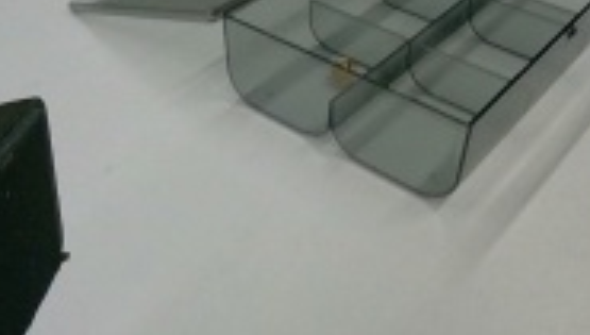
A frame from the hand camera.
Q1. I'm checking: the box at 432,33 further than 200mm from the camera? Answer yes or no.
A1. Yes.

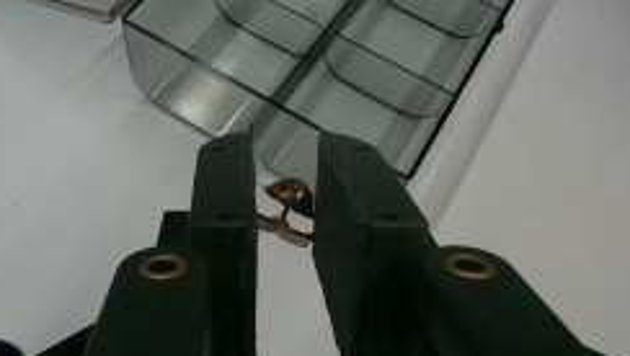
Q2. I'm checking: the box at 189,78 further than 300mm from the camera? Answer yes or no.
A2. No.

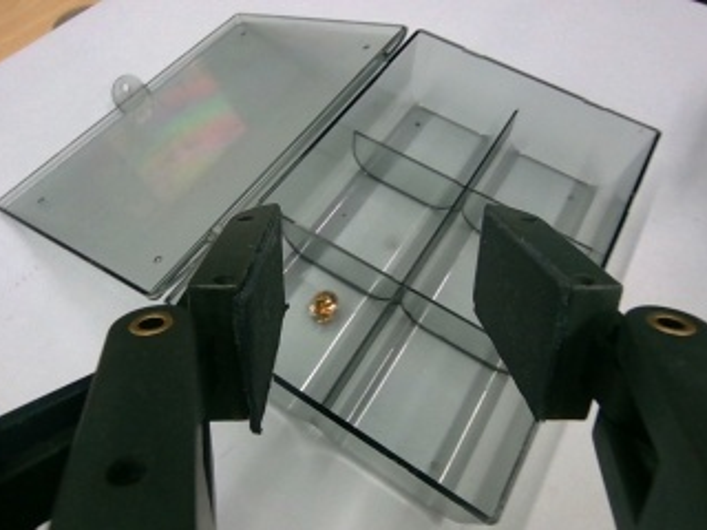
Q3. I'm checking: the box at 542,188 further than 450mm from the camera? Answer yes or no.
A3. No.

